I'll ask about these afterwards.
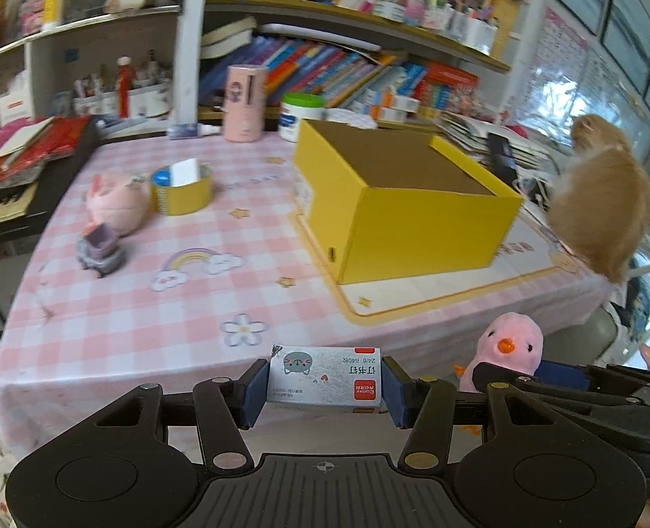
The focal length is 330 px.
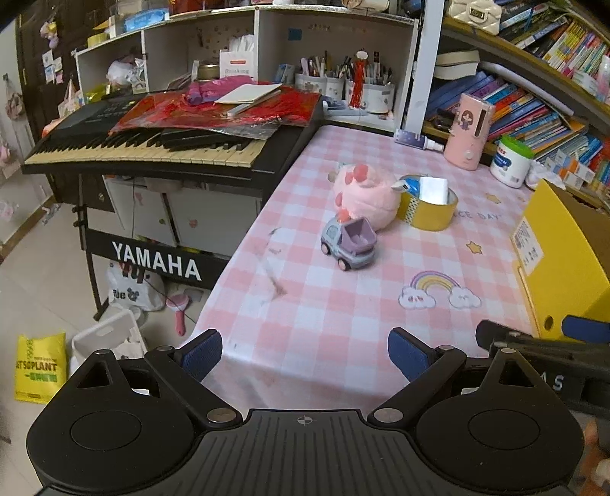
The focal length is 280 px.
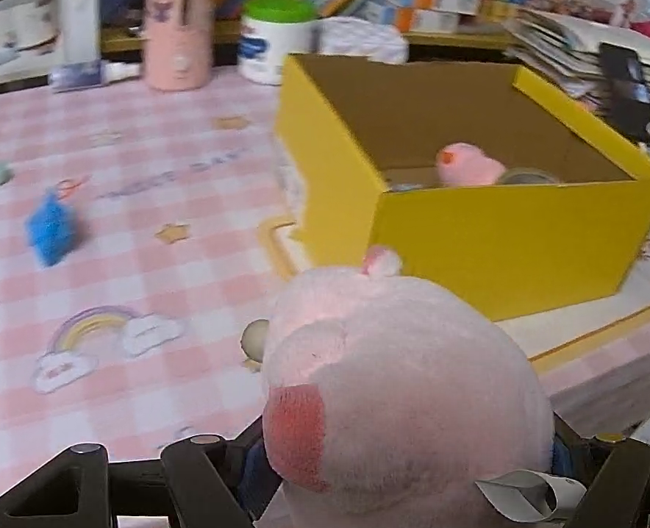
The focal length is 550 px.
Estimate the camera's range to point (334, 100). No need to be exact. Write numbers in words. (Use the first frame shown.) eighty-two centimetres
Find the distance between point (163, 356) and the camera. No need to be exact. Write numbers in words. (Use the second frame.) nine centimetres
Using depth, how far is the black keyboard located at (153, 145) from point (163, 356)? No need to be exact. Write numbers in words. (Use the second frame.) fifty-seven centimetres
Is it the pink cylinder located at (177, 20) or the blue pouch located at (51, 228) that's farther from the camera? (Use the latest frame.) the pink cylinder
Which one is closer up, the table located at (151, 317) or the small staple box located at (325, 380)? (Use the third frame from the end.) the small staple box
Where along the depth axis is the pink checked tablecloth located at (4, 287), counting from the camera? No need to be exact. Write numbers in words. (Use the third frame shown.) thirty-six centimetres
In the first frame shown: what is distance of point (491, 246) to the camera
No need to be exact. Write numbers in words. forty centimetres
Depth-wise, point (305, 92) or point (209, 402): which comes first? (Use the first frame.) point (209, 402)
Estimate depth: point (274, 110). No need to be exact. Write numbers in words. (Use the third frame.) sixty-two centimetres
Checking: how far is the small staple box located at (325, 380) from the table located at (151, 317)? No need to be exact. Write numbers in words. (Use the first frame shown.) twenty-two centimetres
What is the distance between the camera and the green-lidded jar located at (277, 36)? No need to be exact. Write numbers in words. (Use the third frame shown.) sixty-three centimetres
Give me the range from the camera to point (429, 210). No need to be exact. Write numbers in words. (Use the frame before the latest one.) thirty-five centimetres
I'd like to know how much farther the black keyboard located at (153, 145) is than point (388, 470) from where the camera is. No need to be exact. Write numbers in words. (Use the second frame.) forty-six centimetres
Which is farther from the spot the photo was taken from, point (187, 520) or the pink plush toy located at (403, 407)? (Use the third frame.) the pink plush toy located at (403, 407)
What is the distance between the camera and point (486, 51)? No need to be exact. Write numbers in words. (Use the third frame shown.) ninety centimetres
